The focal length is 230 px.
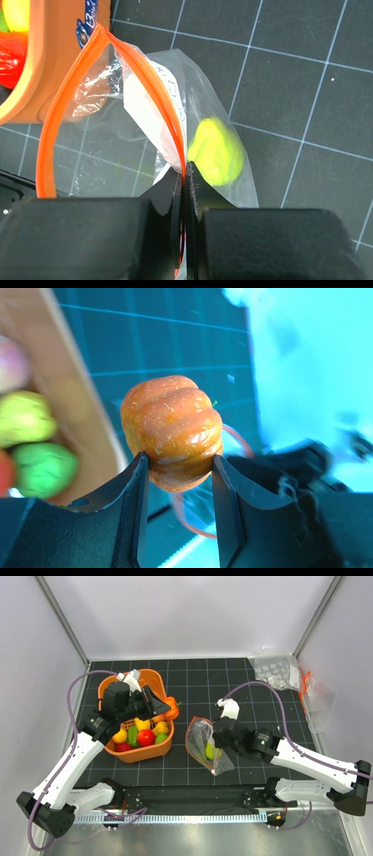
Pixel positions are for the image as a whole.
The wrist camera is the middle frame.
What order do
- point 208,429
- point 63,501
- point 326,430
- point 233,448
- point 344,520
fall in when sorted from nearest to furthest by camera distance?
point 344,520
point 208,429
point 63,501
point 233,448
point 326,430

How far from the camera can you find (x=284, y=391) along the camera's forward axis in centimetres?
77.9

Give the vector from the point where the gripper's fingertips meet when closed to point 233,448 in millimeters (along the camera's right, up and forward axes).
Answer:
(71, -9, 185)

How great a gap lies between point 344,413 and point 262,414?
0.813ft

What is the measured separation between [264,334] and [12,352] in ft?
2.427

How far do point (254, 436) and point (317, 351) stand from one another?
1.054 ft

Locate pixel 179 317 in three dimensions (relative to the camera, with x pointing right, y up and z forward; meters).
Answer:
(-0.018, 0.258, 0.527)

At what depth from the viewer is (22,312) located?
0.947 feet

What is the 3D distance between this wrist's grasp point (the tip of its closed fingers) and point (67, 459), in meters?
0.192

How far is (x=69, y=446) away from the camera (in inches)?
11.58

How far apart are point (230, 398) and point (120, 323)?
37.5cm

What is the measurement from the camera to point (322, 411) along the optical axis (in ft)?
2.342

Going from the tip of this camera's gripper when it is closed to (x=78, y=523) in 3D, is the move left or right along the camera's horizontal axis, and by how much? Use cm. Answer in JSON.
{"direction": "left", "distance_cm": 1.9}

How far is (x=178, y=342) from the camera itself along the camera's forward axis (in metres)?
0.524

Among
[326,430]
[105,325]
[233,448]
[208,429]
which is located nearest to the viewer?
[208,429]

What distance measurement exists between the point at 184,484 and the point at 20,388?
245 mm

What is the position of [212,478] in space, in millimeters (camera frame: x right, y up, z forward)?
(14, -27, 127)

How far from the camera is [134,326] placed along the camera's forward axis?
443 mm

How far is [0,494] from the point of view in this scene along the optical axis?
0.723 feet

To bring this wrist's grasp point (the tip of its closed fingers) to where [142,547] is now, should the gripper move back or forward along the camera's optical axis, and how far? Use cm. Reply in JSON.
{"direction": "back", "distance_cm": 4.4}

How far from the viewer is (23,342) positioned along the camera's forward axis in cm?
28.6

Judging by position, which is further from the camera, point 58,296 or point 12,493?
point 58,296

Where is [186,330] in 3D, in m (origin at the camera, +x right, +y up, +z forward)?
(-0.001, 0.236, 0.544)

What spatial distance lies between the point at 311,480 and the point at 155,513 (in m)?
0.328

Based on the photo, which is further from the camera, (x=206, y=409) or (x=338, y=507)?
(x=206, y=409)

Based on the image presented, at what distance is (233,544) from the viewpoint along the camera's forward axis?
0.078 metres

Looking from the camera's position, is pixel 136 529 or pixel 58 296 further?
pixel 58 296
